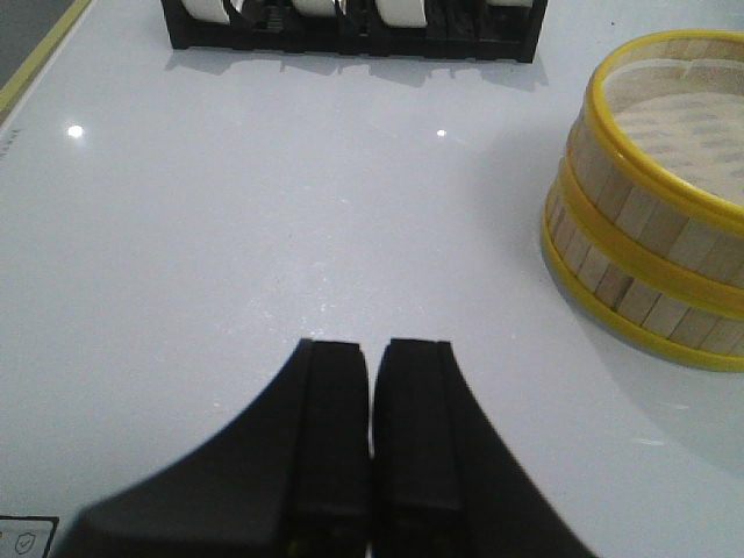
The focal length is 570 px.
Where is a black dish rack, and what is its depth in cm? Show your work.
Position in the image: (477, 29)
Endpoints: (169, 31), (539, 31)
Size in the image = 539 − 169 = 370 px
Actual size ≈ 40.1 cm
Depth = focal length × actual size / size in the image = 570 × 40.1 / 370 = 61.8 cm
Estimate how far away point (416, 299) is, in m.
0.415
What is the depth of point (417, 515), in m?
0.073
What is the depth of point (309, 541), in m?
0.073
